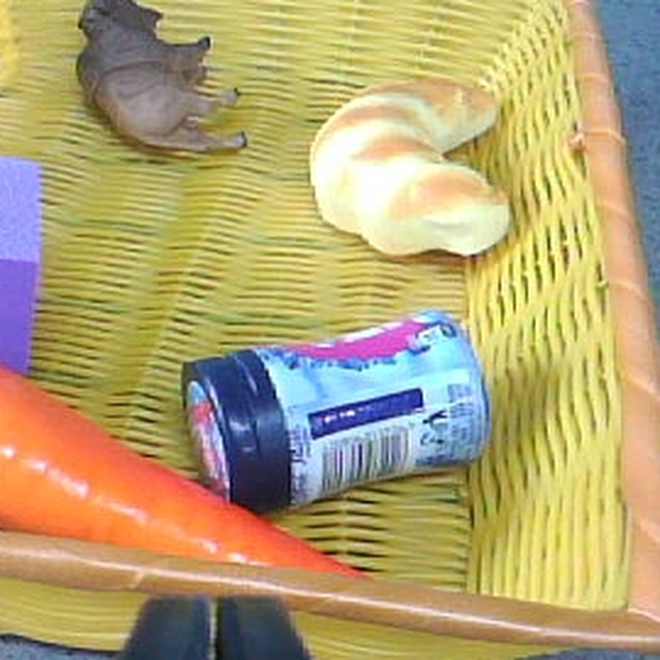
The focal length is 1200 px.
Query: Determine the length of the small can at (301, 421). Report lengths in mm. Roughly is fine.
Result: ~83 millimetres.
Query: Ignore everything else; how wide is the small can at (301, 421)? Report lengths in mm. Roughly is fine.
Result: ~41 millimetres.
